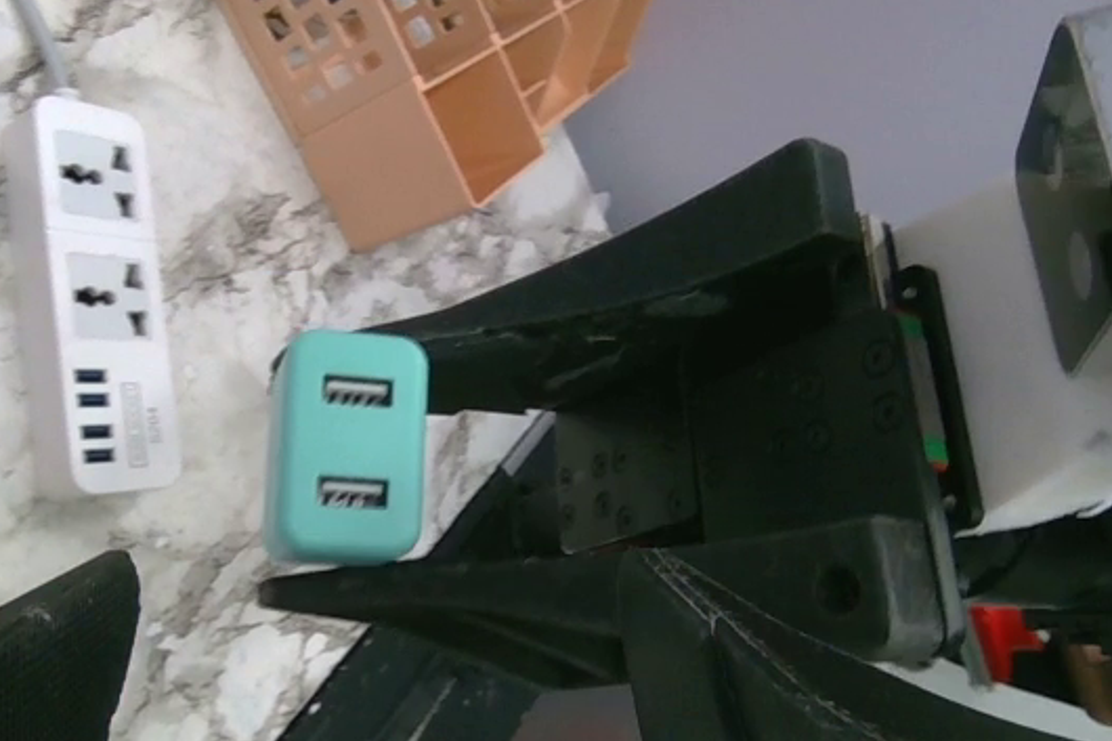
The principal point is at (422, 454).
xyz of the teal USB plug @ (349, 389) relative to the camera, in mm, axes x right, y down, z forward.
(-13, -11, 160)
